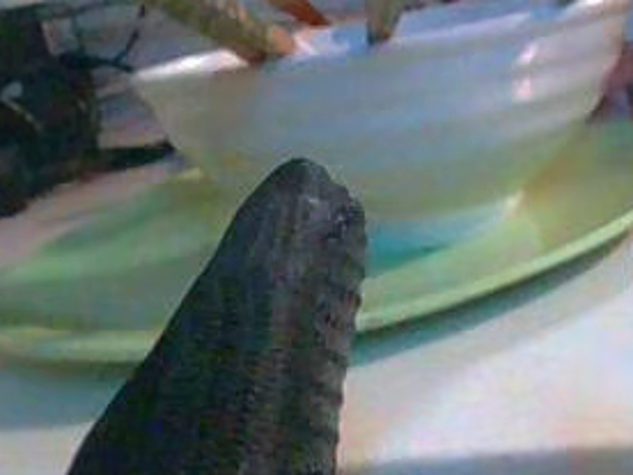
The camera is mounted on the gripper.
(1) Camera distance of the spot at [202, 462], in centimeters? Format: JSON
Solution: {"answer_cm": 6.4}
(2) How far is the spot at [338, 97] from where the picture was taken, in centimeters? Format: JSON
Solution: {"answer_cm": 22.0}
(3) distance camera the spot at [241, 159]
Measure in centimeters. Format: JSON
Solution: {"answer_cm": 23.8}
(4) Need depth of the spot at [409, 258] from the camera. Measure in centimeters. Format: JSON
Solution: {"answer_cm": 25.5}
(5) By what amount is the spot at [1, 26] deeper than the spot at [416, 136], in centimeters? Format: JSON
Solution: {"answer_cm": 45.3}
(6) For this image, is the spot at [425, 343] less than 10 cm away from the camera? Format: JSON
Solution: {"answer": false}
(7) How far is the spot at [409, 258] located from the spot at [338, 97], in centimeters? Format: JSON
Solution: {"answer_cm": 5.7}
